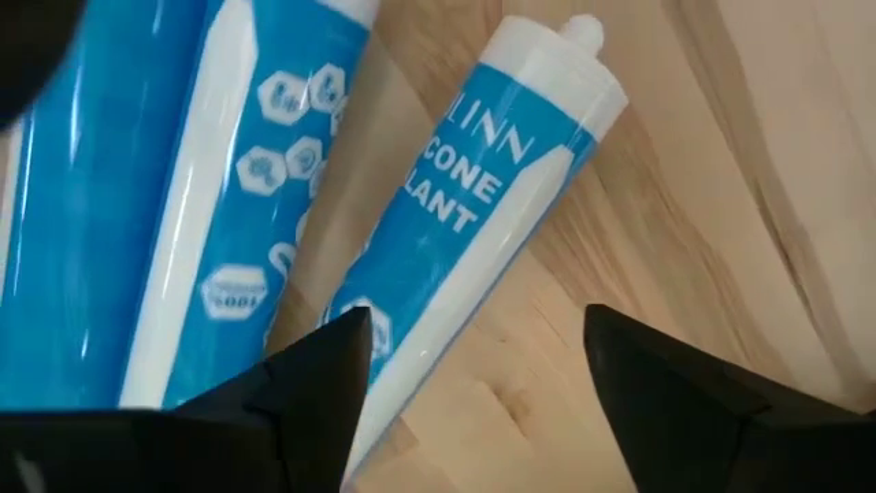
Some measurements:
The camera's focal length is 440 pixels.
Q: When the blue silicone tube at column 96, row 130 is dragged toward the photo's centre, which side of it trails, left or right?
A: left
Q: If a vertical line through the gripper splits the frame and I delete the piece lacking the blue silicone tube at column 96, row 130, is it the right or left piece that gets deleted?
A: right
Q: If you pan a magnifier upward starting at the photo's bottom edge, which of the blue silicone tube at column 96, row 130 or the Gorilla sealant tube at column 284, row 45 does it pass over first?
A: the blue silicone tube
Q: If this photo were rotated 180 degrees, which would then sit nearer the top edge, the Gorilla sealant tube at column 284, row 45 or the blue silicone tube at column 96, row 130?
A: the blue silicone tube
